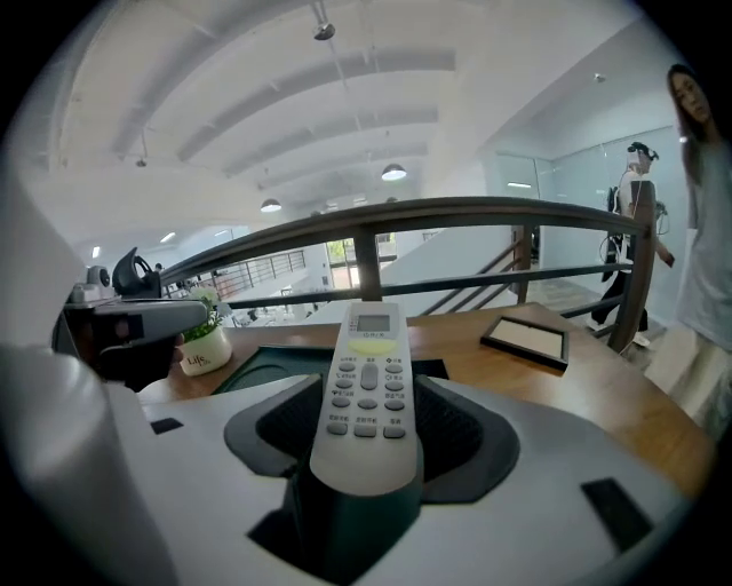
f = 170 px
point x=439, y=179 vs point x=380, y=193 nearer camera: Point x=439, y=179.
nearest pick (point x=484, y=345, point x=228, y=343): Point x=484, y=345.
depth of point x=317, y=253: 7.30 metres.
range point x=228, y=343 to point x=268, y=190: 6.31 metres.
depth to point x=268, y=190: 4.77 metres.
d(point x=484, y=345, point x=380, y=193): 6.83 metres.
